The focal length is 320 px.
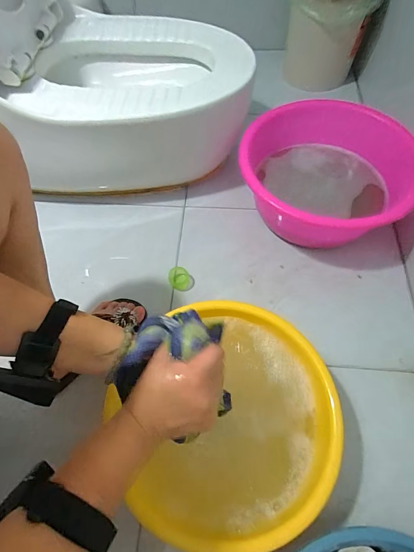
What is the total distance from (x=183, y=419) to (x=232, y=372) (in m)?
0.263

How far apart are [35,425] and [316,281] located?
0.643 m

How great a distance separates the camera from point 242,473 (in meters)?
0.486

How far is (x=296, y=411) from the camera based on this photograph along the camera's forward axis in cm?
52.6

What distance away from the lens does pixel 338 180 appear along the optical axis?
810mm

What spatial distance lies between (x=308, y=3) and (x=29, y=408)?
1.171 metres

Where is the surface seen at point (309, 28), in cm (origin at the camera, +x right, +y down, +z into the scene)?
(29.3, -71.0, 94.2)

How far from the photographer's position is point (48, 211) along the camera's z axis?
2.745ft

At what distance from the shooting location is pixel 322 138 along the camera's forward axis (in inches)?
32.91

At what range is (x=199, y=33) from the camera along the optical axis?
0.781 metres

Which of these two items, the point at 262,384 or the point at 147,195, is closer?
the point at 262,384

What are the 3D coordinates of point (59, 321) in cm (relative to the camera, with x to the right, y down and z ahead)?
(-15.4, 4.8, 33.4)

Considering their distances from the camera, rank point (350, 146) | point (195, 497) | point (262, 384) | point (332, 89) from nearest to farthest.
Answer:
1. point (195, 497)
2. point (262, 384)
3. point (350, 146)
4. point (332, 89)

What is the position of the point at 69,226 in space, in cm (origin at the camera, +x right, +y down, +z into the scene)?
(-35.6, -12.8, 83.1)

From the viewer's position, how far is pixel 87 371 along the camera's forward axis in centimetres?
34.7

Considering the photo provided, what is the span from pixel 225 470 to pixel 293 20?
44.22 inches

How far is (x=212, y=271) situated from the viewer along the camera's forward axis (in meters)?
0.772

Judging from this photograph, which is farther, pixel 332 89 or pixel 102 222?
pixel 332 89

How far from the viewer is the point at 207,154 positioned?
79.0 centimetres

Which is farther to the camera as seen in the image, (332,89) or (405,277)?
(332,89)

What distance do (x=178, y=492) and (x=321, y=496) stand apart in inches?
7.77

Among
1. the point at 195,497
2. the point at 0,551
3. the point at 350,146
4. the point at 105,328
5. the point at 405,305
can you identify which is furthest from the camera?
the point at 350,146

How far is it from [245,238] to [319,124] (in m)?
0.337
